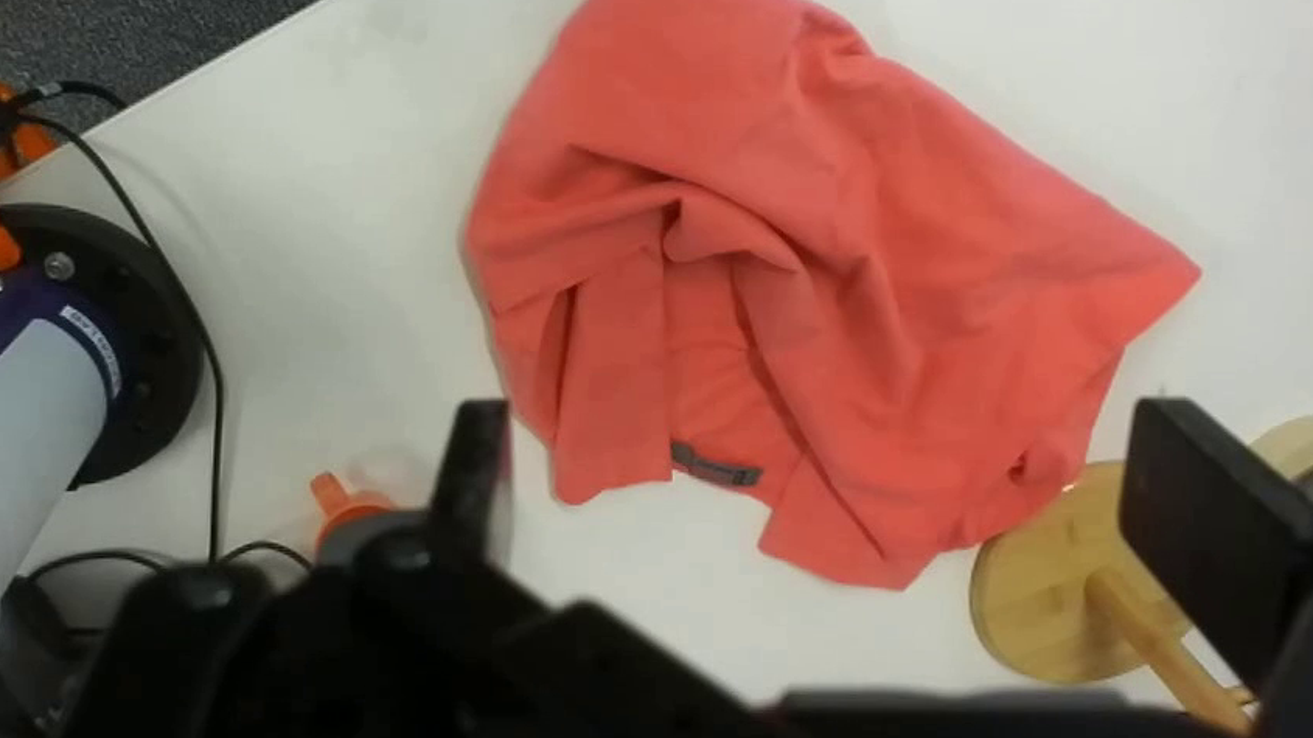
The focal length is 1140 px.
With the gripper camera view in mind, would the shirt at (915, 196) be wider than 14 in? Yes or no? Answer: No
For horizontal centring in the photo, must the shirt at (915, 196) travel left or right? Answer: left
